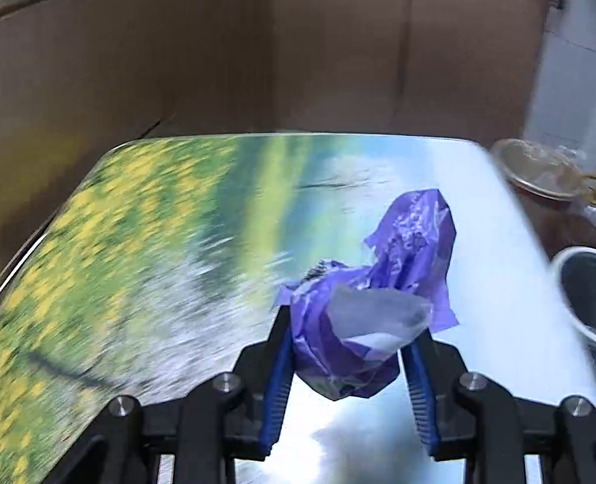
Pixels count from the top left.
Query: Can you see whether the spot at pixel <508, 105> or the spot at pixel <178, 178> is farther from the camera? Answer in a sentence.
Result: I'd go with the spot at pixel <508, 105>.
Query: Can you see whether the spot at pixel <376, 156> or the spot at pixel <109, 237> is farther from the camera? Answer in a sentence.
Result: I'd go with the spot at pixel <376, 156>.
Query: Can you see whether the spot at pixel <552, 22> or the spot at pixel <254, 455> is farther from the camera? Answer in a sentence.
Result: I'd go with the spot at pixel <552, 22>.
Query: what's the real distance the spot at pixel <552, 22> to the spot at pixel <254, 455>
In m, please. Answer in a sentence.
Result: It comes to 1.204m.
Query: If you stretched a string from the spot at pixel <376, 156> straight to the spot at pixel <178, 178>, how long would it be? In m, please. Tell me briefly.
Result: Approximately 0.261m.
